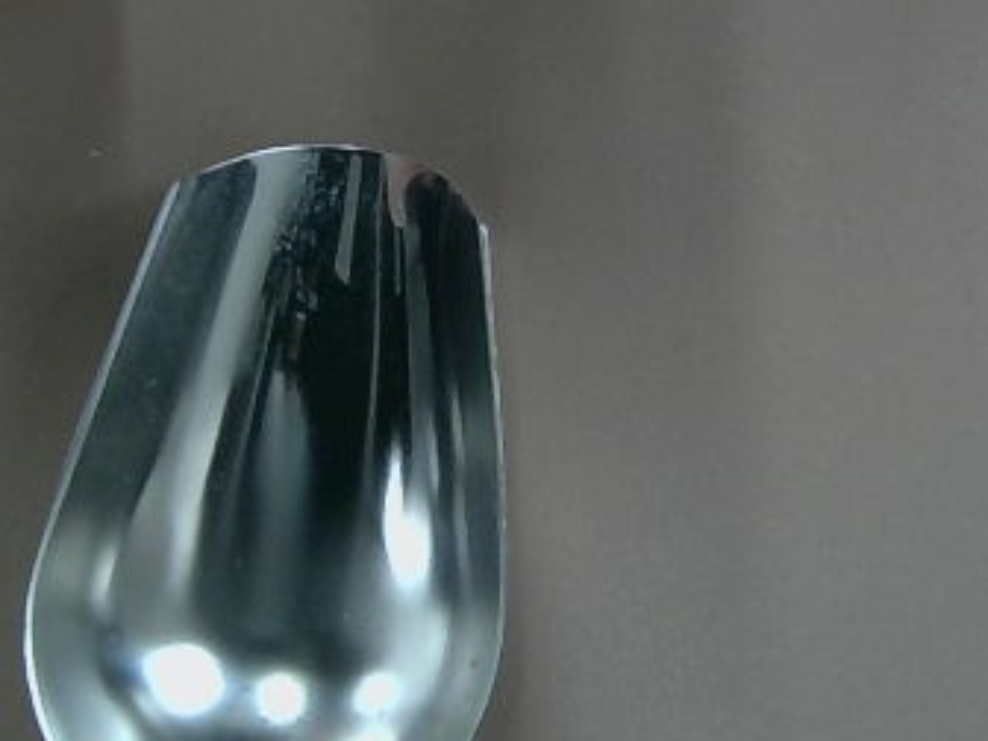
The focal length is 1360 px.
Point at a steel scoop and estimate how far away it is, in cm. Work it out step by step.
Pixel: (266, 595)
Edges: (48, 529), (501, 529)
Apparent size = 501 − 48 = 453 px
Physical size ≈ 9.4 cm
Distance = focal length × physical size / apparent size = 1360 × 9.4 / 453 = 28.2 cm
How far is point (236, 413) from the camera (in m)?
0.29
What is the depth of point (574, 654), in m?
0.31
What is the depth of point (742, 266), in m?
0.31
